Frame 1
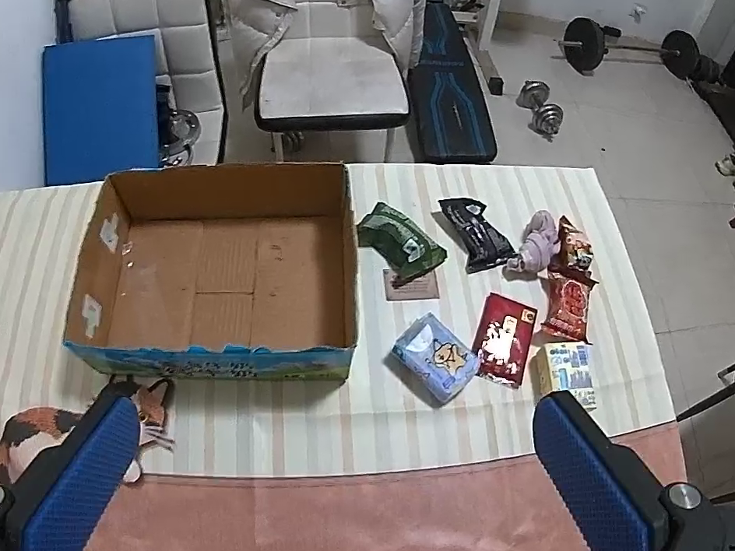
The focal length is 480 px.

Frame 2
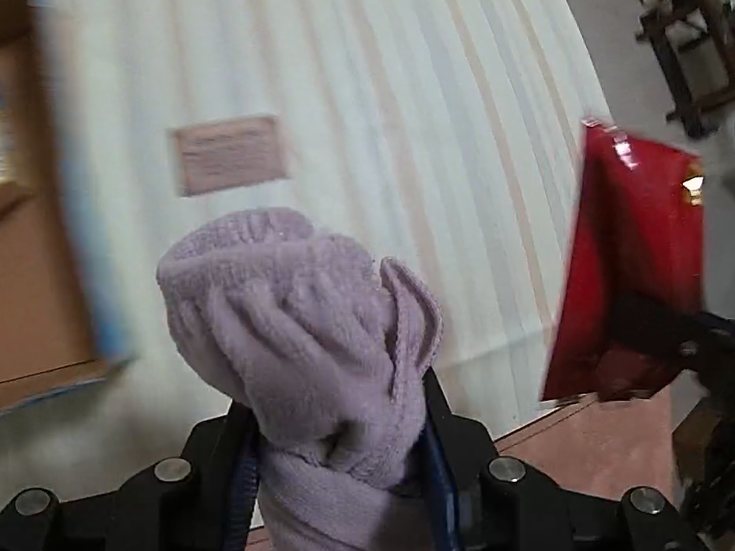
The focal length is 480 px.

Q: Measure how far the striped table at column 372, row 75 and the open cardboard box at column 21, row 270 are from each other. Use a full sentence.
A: The estimated distance from the open cardboard box at column 21, row 270 to the striped table at column 372, row 75 is 26.8 cm.
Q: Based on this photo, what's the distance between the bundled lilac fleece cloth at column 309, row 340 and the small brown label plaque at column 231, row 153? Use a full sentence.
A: The actual distance between the bundled lilac fleece cloth at column 309, row 340 and the small brown label plaque at column 231, row 153 is close to 23.0 cm.
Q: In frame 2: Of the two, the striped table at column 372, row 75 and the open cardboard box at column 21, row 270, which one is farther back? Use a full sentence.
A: Out of the striped table at column 372, row 75 and the open cardboard box at column 21, row 270, the one further from the camera is the striped table.
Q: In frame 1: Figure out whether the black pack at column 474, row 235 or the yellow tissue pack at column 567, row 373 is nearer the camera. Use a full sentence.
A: Comparing how far the yellow tissue pack at column 567, row 373 and the black pack at column 474, row 235 are from the camera, the nearer is the yellow tissue pack.
